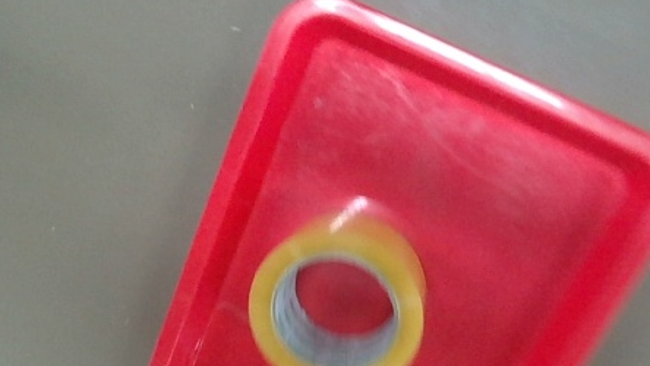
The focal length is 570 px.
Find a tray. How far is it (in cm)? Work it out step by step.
Location: (501, 177)
Opposite edges: (209, 197), (582, 365)
Apparent size = sqrt((582 - 209)^2 + (365 - 197)^2) = 409 px
Physical size ≈ 26.5 cm
Depth = focal length * physical size / apparent size = 570 * 26.5 / 409 = 36.9 cm
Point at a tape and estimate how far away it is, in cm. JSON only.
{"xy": [337, 303], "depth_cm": 40.9}
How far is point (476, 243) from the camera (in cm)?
38.3
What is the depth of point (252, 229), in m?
0.404
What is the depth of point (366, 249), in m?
0.344
